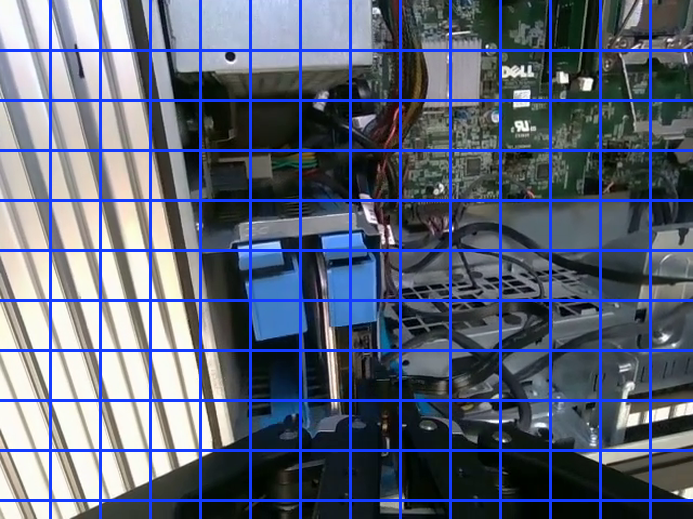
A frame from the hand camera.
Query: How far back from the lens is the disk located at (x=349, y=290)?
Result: 172 mm
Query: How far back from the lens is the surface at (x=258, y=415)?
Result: 231 mm
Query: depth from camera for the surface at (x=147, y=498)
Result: 79 mm
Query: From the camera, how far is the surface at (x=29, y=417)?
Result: 312 mm
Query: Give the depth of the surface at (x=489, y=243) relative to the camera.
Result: 350 mm
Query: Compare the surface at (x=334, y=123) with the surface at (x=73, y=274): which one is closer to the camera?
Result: the surface at (x=334, y=123)
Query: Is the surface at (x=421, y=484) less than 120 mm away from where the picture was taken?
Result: yes
